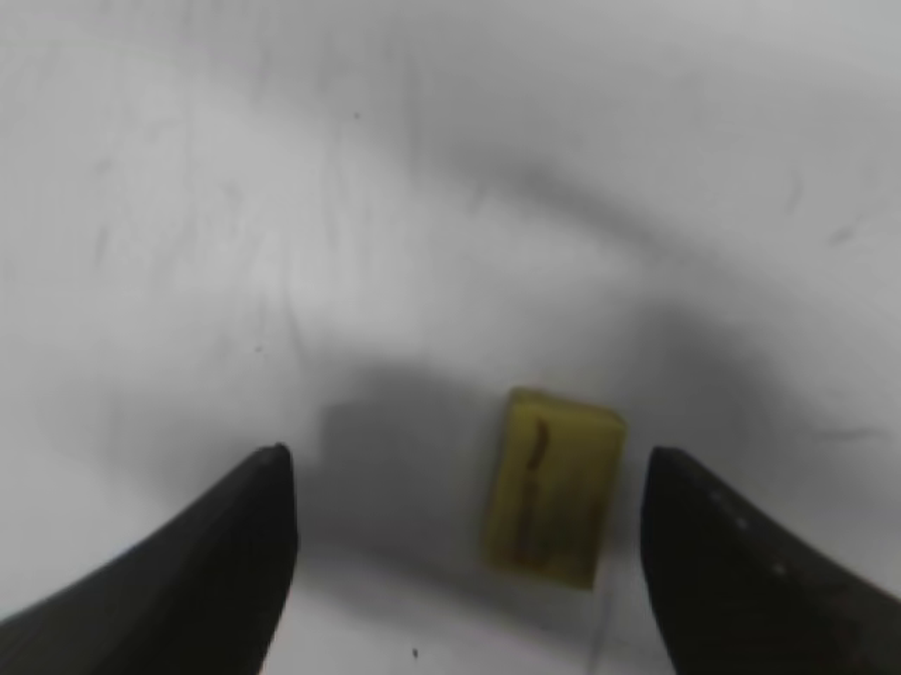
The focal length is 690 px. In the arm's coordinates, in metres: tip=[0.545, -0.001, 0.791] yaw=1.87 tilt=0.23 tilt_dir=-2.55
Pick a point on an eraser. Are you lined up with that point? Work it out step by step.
Eraser: pixel (552, 487)
Going straight down, the gripper lands at: (469, 453)
Offset right in the image ~ 0.016 m
Offset up in the image ~ -0.002 m
Image right, in the arm's axes = (cos(yaw), sin(yaw)) = (cos(1.87), sin(1.87)) = (-0.295, 0.956)
Image up, in the arm's axes = (-sin(yaw), cos(yaw)) = (-0.956, -0.295)
Move = offset right * image right + offset up * image up = 0.016 * (-0.295, 0.956) + (-0.002) * (-0.956, -0.295) = (-0.003, 0.016) m
Target = tip + move = (0.545, -0.001) + (-0.003, 0.016) = (0.542, 0.015) m
Distance to move = sqrt((-0.003)**2 + 0.016**2) = 0.016 m
Lined up (within 0.02 m)? 0.016 < 0.02, so yes
